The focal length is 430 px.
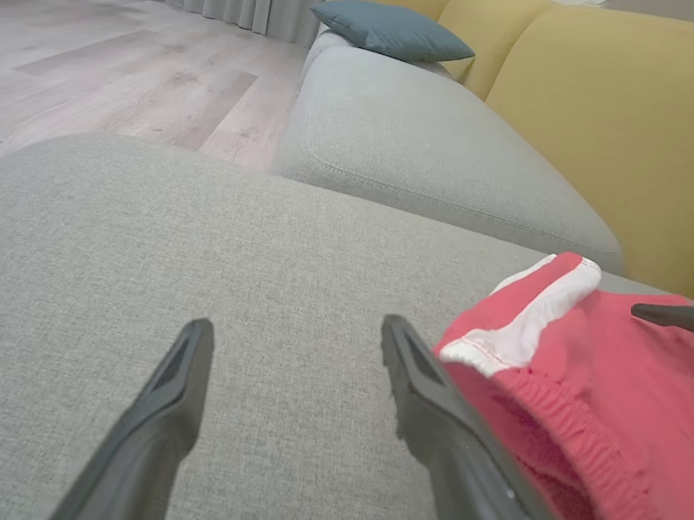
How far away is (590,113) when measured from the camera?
39.40 inches

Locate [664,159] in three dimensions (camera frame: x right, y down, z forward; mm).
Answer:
(520, -164, 765)

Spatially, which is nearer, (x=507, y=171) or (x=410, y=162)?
(x=410, y=162)

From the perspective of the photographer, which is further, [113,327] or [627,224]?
[627,224]

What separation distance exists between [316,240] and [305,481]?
0.19 metres

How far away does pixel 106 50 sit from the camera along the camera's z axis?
184.5cm

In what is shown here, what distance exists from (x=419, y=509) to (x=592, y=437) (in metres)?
0.08

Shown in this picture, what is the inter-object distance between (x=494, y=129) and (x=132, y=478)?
3.509 ft

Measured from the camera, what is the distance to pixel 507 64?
4.959 feet

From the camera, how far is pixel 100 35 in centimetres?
201.6

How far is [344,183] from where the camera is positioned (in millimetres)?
611

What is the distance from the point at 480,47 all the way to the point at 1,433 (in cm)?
193.7

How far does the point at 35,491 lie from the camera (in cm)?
13.6

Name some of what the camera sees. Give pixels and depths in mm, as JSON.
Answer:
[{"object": "blue cushion", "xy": [391, 31], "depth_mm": 1571}]

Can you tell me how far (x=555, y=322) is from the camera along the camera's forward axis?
224 mm

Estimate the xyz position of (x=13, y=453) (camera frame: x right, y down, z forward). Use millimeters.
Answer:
(-128, 75, 144)

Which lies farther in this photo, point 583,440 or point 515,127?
point 515,127

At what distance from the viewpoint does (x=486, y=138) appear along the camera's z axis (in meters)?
0.89
